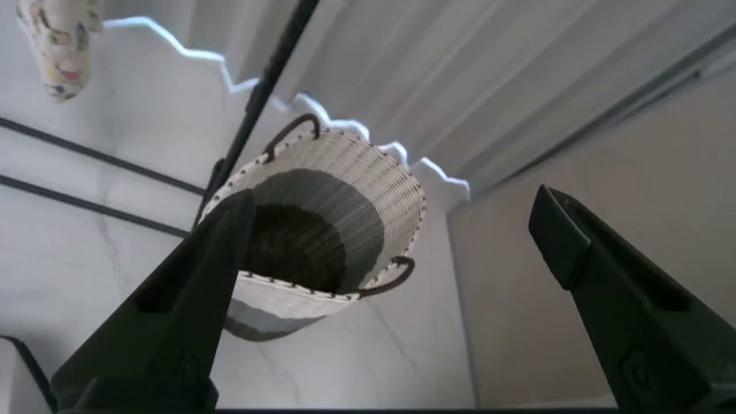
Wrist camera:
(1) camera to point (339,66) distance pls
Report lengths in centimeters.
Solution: 127.4 cm from the camera.
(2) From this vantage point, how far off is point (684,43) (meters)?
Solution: Somewhere near 1.162 m.
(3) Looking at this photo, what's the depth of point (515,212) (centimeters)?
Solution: Approximately 139.6 cm.
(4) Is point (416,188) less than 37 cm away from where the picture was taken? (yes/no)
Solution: no
